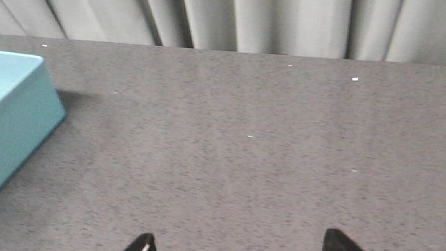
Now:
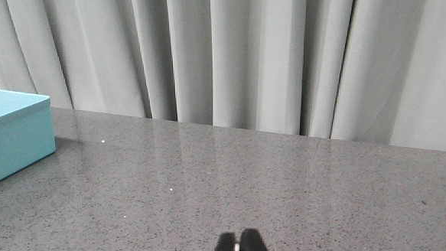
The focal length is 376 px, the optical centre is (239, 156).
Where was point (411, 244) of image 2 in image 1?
out of view
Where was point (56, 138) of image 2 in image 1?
[60, 93]
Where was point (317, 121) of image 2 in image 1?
[371, 41]
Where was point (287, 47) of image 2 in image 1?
out of view
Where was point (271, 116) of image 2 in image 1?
[311, 37]
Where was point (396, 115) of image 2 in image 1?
out of view
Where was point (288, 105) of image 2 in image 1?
[334, 24]
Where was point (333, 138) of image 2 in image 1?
[389, 60]
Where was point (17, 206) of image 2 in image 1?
[48, 207]
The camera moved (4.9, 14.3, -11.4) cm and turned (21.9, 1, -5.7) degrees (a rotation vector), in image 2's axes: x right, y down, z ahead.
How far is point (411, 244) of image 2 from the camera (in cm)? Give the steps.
Same point in image 1: out of view, so can't triangulate
Depth by eye ≈ 45.0 cm
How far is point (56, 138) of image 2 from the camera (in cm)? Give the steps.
Same point in image 1: (60, 93)
Lens distortion: small
Corrected for the turn = (60, 93) rotated by (-21.9, -1, 5.7) degrees = (52, 220)
Shift in y = 220 - 138 = 82 px
Pixels from centre = 220 - 156 = 64 px
Depth = (focal length · move down - pixels from centre · move ahead) / shift = (376 · 14.3 - 64 · (-11.4)) / 82 = (5376.8 - (-729.6)) / 82 = 6106.4 / 82 = 74.5 cm
